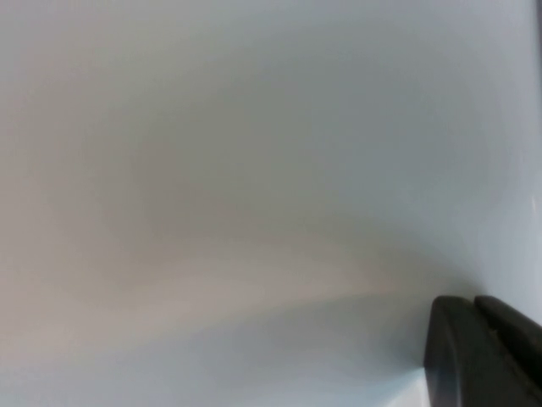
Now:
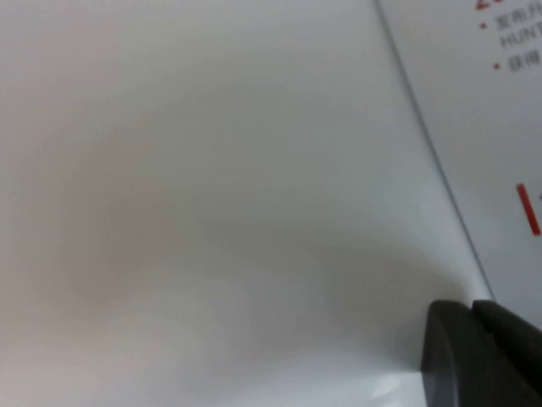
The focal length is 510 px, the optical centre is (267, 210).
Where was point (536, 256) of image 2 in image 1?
out of view
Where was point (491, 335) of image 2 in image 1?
on the gripper
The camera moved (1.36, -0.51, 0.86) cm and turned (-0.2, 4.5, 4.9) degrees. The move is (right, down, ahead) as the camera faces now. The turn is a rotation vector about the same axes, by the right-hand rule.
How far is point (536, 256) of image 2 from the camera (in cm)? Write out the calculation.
Match in image 1: out of view, so can't triangulate
Depth by eye: about 12.6 cm
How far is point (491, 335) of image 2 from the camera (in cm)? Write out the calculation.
Match in image 1: it moves with the camera, so can't triangulate
Depth by eye: about 9.4 cm
